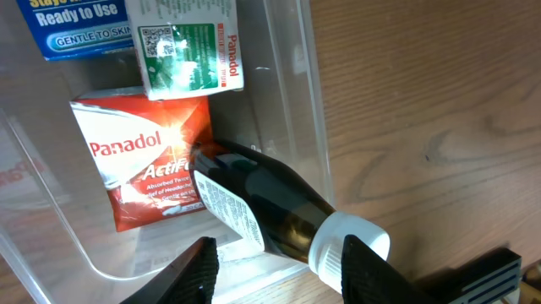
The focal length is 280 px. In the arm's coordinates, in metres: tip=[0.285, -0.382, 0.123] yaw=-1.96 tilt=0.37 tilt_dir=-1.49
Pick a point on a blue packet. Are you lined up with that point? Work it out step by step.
Blue packet: at (79, 28)
Spot straight below the gripper: (243, 199)
Error right in the picture ≈ -0.072 m
Error up in the picture ≈ 0.081 m
Picture right, in the arm's axes = (cos(yaw), sin(yaw)) = (cos(-1.96), sin(-1.96)) = (-0.379, -0.925)
Picture up, in the arm's axes = (-sin(yaw), cos(yaw)) = (0.925, -0.379)
Move = error right × picture right + error up × picture up = -0.072 × (-0.379, -0.925) + 0.081 × (0.925, -0.379) = (0.102, 0.036) m
Target = tip + move = (0.285, -0.382) + (0.102, 0.036) = (0.387, -0.346) m
Distance to move = √(0.102² + 0.036²) = 0.108 m
Lined up (within 0.02 m)? 0.108 ≥ 0.02, so no
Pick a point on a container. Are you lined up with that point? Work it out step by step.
Container: at (79, 263)
Spot straight below the gripper: (243, 199)
Error right in the picture ≈ -0.107 m
Error up in the picture ≈ -0.082 m
Picture right, in the arm's axes = (cos(yaw), sin(yaw)) = (cos(-1.96), sin(-1.96)) = (-0.379, -0.925)
Picture up, in the arm's axes = (-sin(yaw), cos(yaw)) = (0.925, -0.379)
Move = error right × picture right + error up × picture up = -0.107 × (-0.379, -0.925) + (-0.082) × (0.925, -0.379) = (-0.035, 0.130) m
Target = tip + move = (0.285, -0.382) + (-0.035, 0.130) = (0.250, -0.252) m
Distance to move = √((-0.035)² + 0.130²) = 0.135 m
Lined up (within 0.02 m)? 0.135 ≥ 0.02, so no
